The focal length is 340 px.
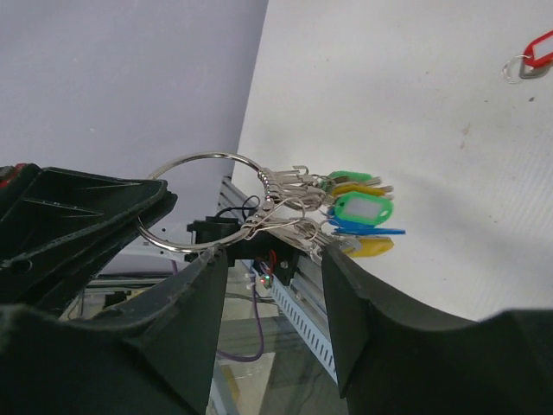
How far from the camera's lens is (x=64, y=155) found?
69.6 centimetres

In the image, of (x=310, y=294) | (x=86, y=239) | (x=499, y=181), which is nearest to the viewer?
(x=86, y=239)

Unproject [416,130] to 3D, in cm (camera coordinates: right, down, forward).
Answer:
(14.5, -8.2, 34.8)

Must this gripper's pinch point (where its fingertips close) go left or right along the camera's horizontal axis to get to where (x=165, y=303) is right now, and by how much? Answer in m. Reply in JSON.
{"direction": "left", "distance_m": 0.025}

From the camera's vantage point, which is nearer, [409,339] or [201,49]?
[409,339]

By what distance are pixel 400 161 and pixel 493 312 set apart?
0.562 feet

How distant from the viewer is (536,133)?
251 mm

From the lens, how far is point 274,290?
596mm

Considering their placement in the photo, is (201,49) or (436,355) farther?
(201,49)

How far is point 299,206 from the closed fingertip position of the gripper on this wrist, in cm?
6.0

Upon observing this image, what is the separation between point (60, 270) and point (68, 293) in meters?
0.017

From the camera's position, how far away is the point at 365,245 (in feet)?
0.717

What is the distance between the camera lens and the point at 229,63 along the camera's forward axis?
0.778 metres

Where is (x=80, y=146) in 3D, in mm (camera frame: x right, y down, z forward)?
(-416, -134, 704)

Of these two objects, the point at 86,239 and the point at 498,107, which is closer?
the point at 86,239

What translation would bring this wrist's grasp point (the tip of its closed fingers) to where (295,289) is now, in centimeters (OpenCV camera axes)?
(3.0, 10.8, 38.2)

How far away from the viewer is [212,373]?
0.115 m

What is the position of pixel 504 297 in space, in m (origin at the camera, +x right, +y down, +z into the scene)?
(0.177, 0.069, 0.261)

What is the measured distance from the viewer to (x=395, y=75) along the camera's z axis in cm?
38.1

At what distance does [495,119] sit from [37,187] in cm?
33.9

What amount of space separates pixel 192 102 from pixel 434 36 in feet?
1.855

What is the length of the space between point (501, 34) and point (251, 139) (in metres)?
0.514

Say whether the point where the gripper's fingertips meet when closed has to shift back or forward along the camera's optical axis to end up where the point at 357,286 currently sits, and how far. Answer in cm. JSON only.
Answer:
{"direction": "back", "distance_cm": 5.6}

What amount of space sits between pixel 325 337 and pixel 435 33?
385 millimetres

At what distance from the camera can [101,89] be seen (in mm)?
686

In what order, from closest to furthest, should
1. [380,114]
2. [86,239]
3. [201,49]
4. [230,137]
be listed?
[86,239], [380,114], [201,49], [230,137]

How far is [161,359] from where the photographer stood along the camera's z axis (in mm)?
65
